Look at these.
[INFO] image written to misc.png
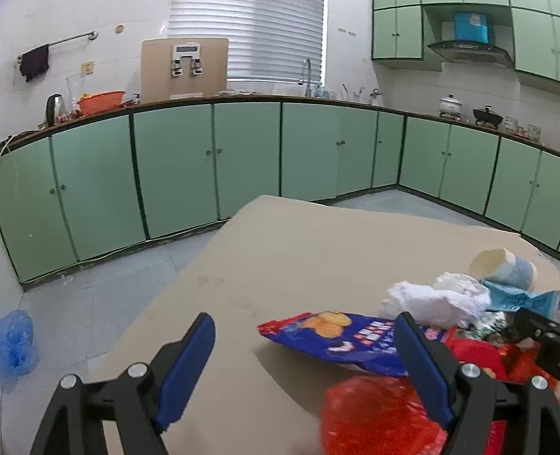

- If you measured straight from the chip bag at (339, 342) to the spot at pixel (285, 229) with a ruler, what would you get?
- About 261 mm apart.
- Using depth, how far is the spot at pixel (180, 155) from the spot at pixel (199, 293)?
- Close to 1233 mm.
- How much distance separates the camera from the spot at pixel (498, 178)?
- It's roughly 1597 mm from the lens.
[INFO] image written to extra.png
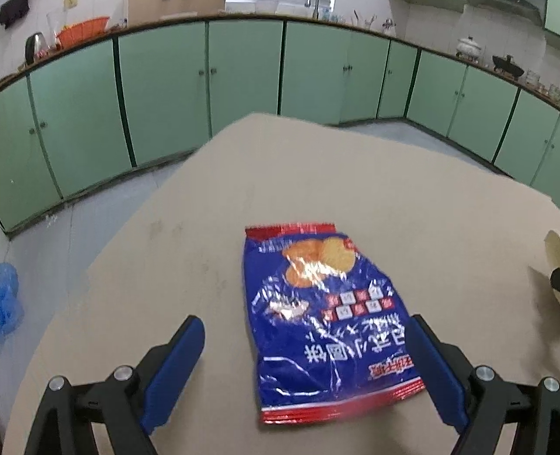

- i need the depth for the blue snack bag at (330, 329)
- Somewhere near 138 mm.
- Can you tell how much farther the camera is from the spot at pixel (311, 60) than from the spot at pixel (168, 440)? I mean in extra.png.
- The gap is 1312 mm.
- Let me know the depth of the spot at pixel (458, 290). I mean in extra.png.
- Close to 166 mm.
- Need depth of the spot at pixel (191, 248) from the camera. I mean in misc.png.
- About 1420 mm from the camera.
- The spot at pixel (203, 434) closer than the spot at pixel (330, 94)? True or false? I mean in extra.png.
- True.
